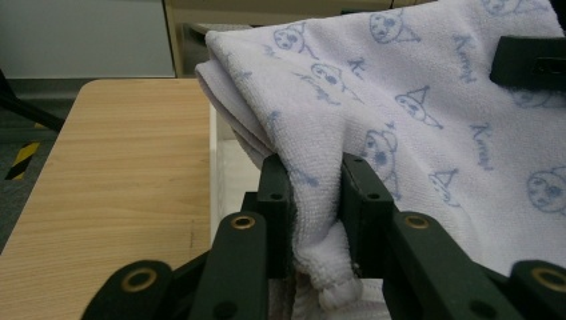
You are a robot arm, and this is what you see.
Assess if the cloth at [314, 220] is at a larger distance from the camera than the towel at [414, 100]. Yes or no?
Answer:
no
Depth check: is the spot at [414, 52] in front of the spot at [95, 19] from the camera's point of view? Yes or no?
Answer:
yes
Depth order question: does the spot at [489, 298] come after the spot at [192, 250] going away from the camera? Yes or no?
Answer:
no
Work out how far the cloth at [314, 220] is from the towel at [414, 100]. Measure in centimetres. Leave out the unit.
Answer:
11.2
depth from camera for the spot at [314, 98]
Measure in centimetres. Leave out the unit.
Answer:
11.2
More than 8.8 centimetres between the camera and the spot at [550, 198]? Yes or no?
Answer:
yes
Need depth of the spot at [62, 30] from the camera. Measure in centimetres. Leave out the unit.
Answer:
108.7
